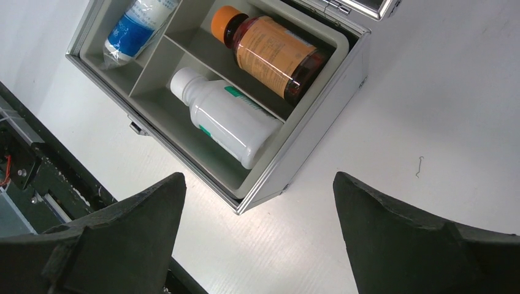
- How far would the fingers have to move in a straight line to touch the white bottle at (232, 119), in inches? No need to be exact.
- Something like 3 inches.
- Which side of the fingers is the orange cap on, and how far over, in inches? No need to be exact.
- Best guess: 1 inch left.
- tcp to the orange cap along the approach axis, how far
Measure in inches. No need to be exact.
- 5 inches ahead.
